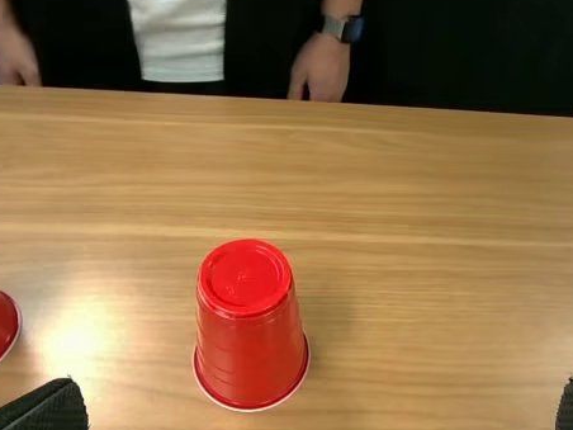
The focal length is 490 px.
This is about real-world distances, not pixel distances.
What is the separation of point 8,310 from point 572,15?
40.36 inches

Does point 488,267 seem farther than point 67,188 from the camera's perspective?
No

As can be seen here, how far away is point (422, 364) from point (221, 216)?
9.75 inches

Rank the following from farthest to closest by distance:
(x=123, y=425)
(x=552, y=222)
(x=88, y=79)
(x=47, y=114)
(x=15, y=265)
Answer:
1. (x=88, y=79)
2. (x=47, y=114)
3. (x=552, y=222)
4. (x=15, y=265)
5. (x=123, y=425)

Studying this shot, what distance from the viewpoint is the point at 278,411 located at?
38.0 cm

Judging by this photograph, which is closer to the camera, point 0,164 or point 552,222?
point 552,222

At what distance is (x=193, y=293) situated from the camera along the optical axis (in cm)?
45.4

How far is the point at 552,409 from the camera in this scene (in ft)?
1.254

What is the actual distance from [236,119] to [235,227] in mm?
180

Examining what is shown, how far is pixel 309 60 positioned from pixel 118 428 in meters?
0.504

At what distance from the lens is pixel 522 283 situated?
1.531 feet

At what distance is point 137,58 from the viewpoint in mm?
683

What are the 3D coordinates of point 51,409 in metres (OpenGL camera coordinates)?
(-0.040, -0.033, -0.086)

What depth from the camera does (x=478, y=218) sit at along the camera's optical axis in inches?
20.66

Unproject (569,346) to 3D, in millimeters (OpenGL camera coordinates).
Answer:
(254, -119, -421)

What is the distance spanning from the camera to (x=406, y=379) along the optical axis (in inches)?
15.72

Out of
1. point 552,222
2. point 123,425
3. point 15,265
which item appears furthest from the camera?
point 552,222

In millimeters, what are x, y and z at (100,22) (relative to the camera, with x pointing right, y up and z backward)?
(-235, 245, -645)

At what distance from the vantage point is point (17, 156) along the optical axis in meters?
0.573

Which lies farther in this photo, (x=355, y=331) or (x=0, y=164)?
(x=0, y=164)

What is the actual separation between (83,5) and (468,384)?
0.616m

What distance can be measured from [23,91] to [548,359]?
68.2cm

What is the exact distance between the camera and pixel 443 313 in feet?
1.452
